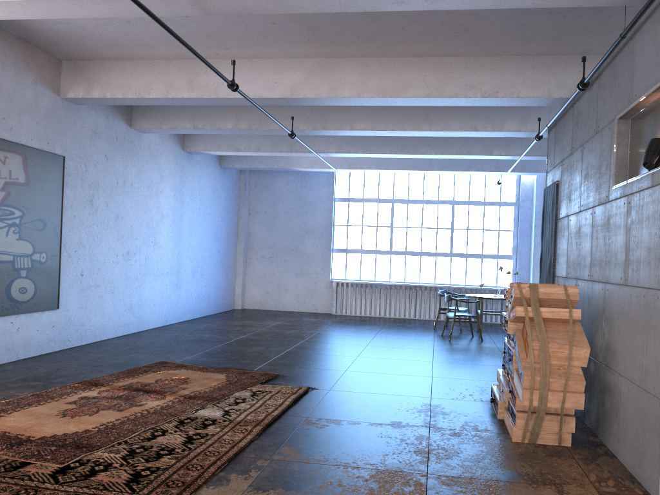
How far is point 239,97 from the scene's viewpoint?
7386 mm

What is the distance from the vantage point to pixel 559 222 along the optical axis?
6.91 meters

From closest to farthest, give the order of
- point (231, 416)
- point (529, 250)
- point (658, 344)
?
point (658, 344) → point (231, 416) → point (529, 250)

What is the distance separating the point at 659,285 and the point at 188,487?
10.6 feet

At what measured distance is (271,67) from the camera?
24.0 feet

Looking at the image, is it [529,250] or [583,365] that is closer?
[583,365]

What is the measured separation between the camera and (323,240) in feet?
48.3

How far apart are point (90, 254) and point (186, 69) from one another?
3185mm

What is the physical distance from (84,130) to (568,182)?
670 centimetres

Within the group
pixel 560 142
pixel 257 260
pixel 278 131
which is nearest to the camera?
pixel 560 142

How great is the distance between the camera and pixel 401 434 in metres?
4.78

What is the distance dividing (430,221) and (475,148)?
394 centimetres

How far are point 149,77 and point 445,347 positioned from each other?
6.17m

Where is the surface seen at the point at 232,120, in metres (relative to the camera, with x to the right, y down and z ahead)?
(-1.98, -2.28, 9.30)

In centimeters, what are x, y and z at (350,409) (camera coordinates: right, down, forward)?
(-3, 144, 548)

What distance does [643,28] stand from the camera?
4.22 meters

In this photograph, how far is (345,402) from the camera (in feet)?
18.8

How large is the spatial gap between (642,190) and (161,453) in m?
3.91

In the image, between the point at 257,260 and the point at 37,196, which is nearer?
the point at 37,196

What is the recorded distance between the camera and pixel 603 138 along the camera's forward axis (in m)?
5.14

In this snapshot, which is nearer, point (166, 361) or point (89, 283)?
point (166, 361)

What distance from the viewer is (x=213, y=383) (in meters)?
6.21

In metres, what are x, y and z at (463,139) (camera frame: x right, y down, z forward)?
(2.04, -2.26, 10.72)
